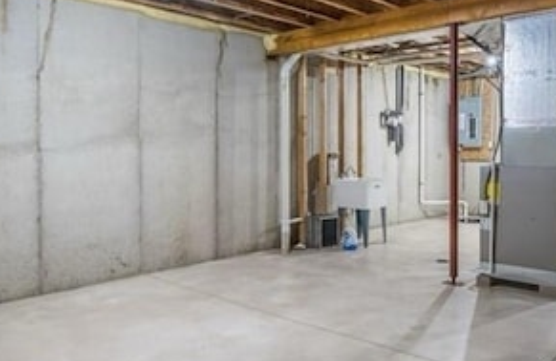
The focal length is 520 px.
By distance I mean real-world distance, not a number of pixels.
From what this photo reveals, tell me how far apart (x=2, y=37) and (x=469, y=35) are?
162 inches

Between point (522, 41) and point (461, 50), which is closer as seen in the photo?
point (522, 41)

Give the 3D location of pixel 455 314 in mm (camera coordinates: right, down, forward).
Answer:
(1301, 959, 3675)

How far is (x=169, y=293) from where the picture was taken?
452cm

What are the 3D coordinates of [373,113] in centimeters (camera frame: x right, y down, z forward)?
(146, -100, 758)

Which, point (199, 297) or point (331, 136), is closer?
point (199, 297)

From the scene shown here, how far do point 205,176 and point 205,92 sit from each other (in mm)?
887

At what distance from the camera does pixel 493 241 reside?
171 inches

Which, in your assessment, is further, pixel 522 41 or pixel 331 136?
pixel 331 136

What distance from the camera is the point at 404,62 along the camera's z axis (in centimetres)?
740

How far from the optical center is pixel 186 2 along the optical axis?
497 centimetres

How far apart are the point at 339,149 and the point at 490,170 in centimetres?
264

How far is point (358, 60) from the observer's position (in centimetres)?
692

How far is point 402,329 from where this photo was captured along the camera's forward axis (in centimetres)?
341

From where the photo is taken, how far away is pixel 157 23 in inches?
205

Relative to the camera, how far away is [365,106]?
24.4ft

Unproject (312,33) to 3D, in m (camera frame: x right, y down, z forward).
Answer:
(0.41, -1.62, 5.61)

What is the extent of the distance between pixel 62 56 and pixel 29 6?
1.47ft

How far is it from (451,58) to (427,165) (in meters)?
4.45

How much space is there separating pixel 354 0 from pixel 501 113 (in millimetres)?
1706

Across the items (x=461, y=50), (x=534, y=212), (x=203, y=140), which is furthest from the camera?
(x=461, y=50)

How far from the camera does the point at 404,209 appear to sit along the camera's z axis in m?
8.20

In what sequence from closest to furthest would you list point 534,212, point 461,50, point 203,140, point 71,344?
point 71,344 < point 534,212 < point 203,140 < point 461,50
